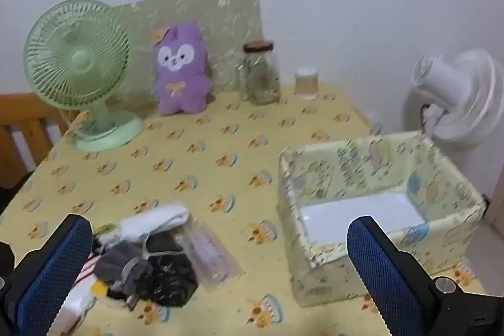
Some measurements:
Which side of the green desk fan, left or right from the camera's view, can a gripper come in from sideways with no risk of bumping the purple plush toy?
Left.
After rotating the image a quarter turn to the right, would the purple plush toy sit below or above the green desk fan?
Below.
